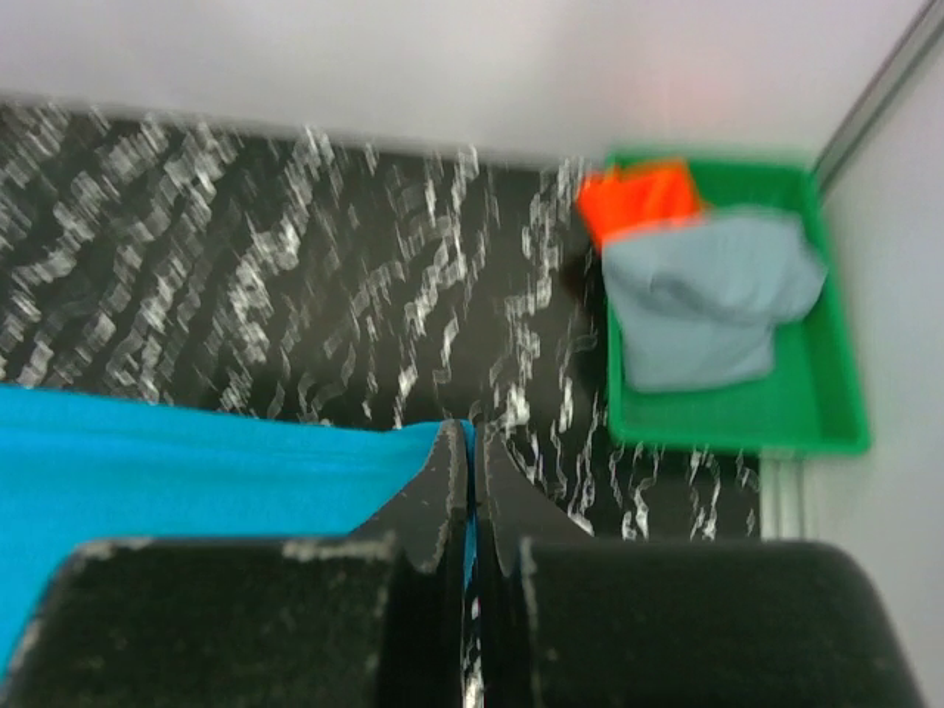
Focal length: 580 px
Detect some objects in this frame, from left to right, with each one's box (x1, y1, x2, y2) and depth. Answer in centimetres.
orange cloth: [577, 159, 704, 251], 62.3 cm
gray cloth: [602, 209, 826, 392], 56.5 cm
green plastic tray: [608, 158, 870, 456], 60.9 cm

